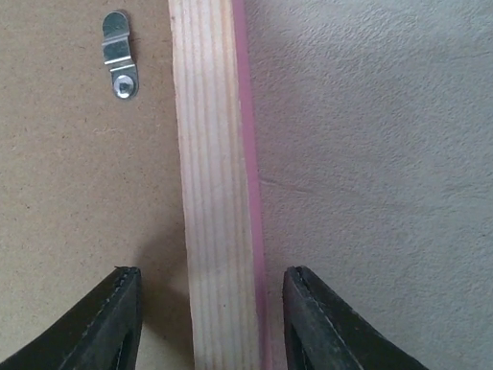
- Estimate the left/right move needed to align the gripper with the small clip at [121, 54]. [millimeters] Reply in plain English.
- Seen from the wrist camera, the small clip at [121, 54] is offset from the fingertips by 27 mm left.
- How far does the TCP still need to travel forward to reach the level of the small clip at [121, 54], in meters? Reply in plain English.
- Only counting the approach direction, the small clip at [121, 54] is forward of the fingertip plane by 0.040 m.
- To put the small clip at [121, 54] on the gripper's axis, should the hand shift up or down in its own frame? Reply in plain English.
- In the gripper's frame, the vertical direction toward the small clip at [121, 54] is up.
